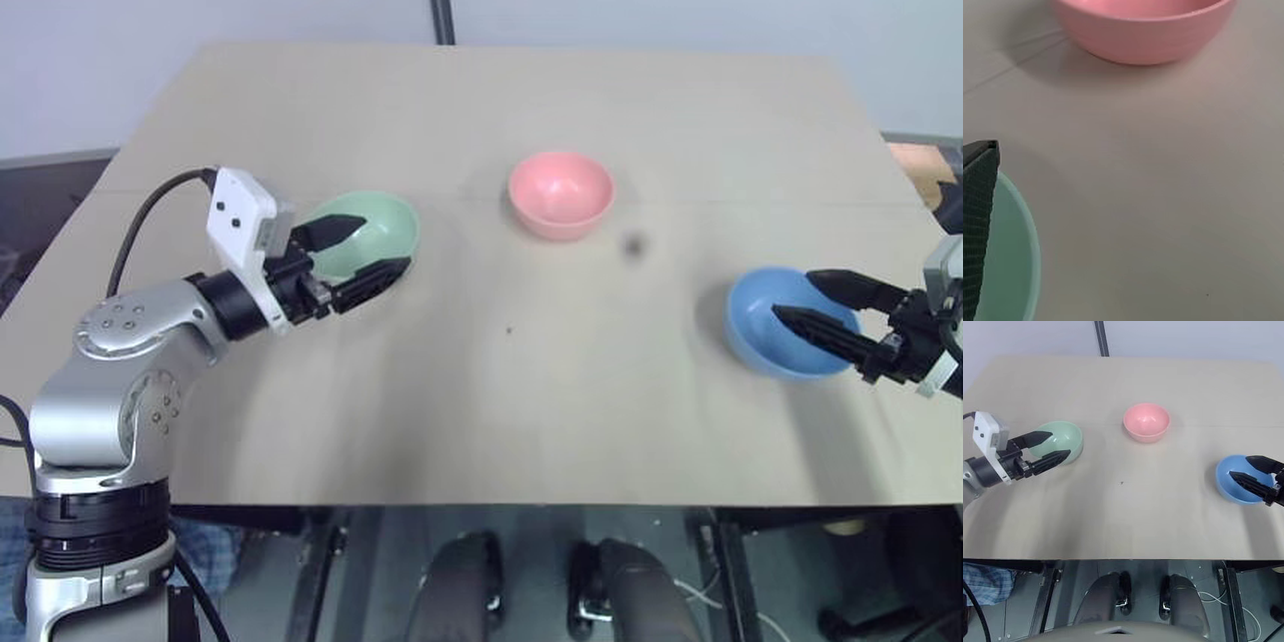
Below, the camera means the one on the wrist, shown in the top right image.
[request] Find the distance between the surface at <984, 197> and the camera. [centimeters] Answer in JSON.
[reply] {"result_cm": 9}
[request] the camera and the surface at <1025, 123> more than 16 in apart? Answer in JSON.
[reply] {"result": false}
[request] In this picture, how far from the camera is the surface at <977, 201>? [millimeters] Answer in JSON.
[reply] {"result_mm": 88}
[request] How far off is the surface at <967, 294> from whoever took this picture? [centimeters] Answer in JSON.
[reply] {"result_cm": 8}
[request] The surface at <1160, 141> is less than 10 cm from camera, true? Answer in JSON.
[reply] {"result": false}
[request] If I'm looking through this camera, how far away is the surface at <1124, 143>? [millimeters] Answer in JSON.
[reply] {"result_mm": 292}
